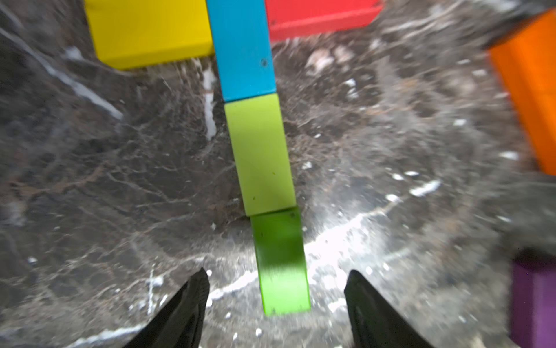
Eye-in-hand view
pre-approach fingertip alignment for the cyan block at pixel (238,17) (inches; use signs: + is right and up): -0.7, 4.2
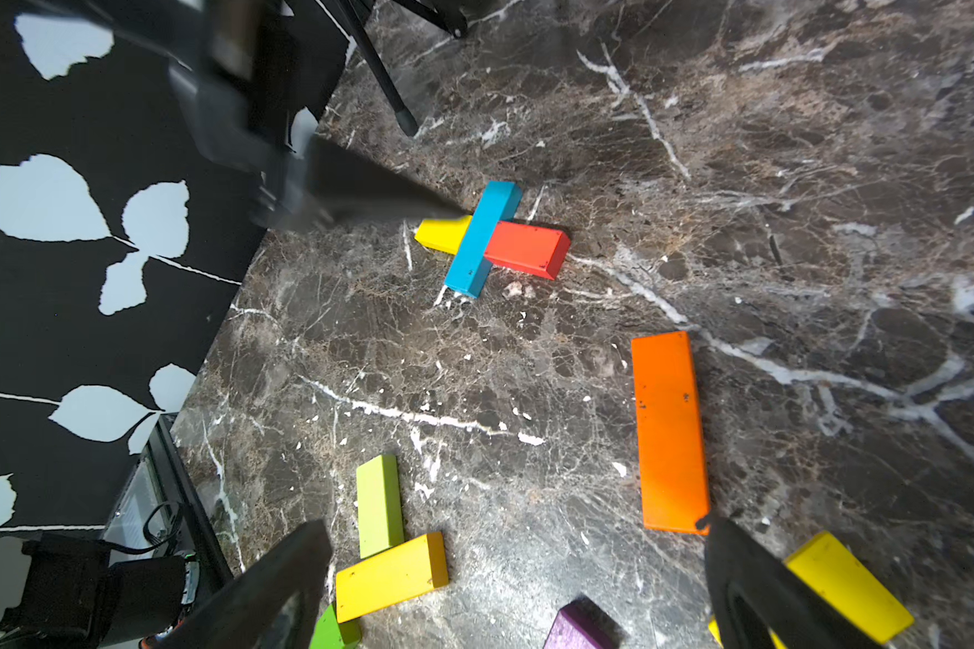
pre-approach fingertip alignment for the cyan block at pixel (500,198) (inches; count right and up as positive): -0.4, 1.6
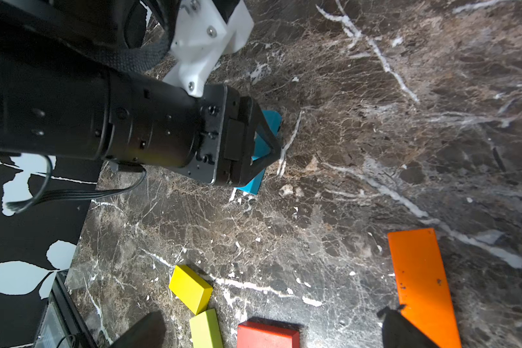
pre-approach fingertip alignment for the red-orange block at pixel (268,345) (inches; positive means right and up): 0.0, -4.2
